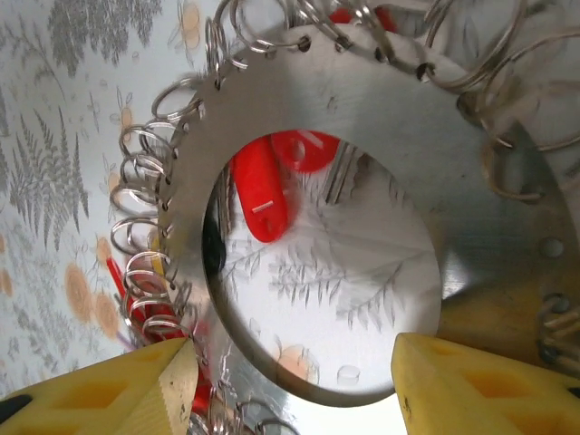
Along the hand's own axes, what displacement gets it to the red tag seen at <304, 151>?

Go 0.3 cm to the right, 4.5 cm up and 3.4 cm forward.

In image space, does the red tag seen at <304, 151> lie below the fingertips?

No.

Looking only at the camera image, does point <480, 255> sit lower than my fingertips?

No.

